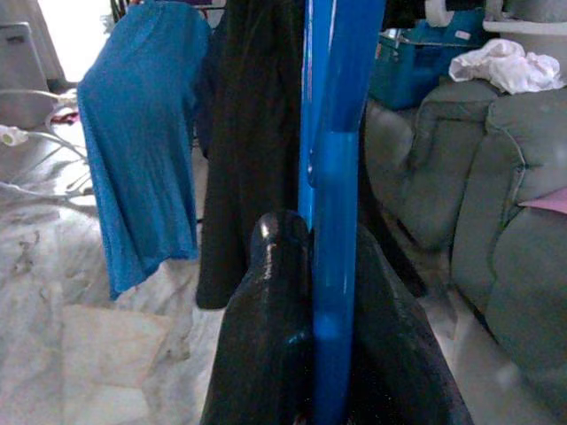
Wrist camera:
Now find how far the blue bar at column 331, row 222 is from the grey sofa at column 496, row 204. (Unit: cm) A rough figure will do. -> 90 centimeters
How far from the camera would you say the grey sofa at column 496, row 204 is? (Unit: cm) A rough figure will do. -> 82 centimeters
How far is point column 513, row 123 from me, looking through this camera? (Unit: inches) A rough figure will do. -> 29 inches
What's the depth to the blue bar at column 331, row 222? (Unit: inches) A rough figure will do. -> 2 inches
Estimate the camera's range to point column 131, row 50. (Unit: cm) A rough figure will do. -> 62 centimeters
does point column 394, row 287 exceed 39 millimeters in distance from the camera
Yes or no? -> yes
